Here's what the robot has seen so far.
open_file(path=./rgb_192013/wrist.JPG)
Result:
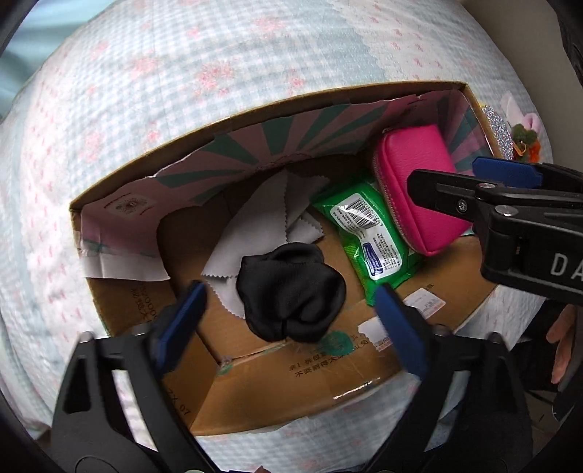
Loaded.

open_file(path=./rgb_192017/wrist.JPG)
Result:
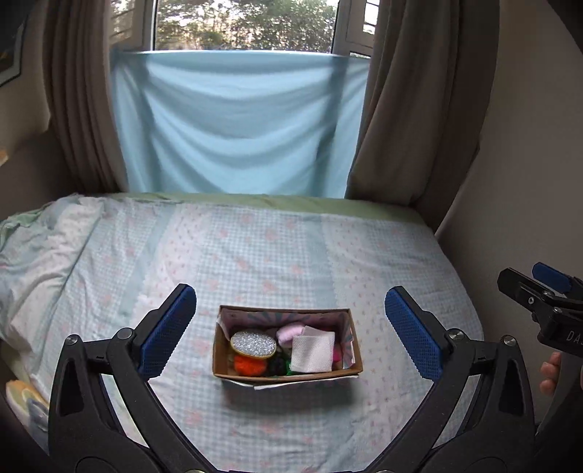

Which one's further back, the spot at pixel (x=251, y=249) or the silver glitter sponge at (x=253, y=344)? The spot at pixel (x=251, y=249) is further.
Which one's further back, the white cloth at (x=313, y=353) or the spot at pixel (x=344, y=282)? The spot at pixel (x=344, y=282) is the farther one.
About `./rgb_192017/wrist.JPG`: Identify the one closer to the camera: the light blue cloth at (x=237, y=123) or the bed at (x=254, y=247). The bed sits closer.
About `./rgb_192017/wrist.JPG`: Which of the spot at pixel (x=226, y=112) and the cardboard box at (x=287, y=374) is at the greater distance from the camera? Farther: the spot at pixel (x=226, y=112)
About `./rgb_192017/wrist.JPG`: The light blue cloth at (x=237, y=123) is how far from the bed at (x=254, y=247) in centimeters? ~58.4 cm
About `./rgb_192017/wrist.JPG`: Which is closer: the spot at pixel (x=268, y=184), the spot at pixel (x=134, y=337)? The nearer one is the spot at pixel (x=134, y=337).
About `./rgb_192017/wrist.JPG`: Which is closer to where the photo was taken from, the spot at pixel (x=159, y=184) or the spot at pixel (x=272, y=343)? The spot at pixel (x=272, y=343) is in front.
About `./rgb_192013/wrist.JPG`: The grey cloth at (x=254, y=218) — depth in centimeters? Depth: 17.7 cm.
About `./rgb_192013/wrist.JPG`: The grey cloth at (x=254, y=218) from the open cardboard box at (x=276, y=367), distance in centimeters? Just about 12.1 cm.
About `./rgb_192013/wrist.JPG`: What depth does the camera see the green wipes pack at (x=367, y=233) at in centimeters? The depth is 17.1 cm.
